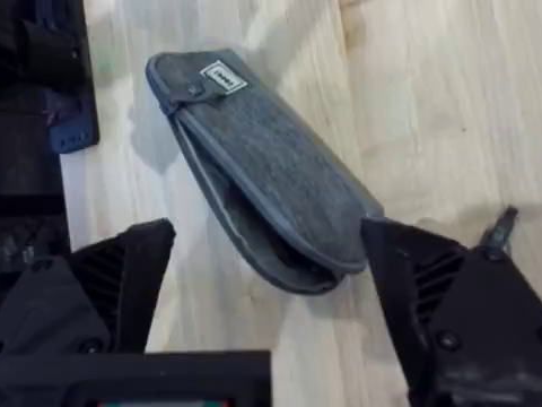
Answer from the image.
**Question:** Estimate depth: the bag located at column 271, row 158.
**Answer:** Close to 27.9 cm.

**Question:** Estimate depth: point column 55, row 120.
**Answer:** Close to 47.8 cm.

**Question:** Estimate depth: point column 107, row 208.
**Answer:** Close to 45.9 cm.

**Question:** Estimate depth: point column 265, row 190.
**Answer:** Close to 26.5 cm.

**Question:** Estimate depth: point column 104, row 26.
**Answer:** Close to 45.1 cm.

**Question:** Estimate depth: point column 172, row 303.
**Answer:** Close to 42.3 cm.

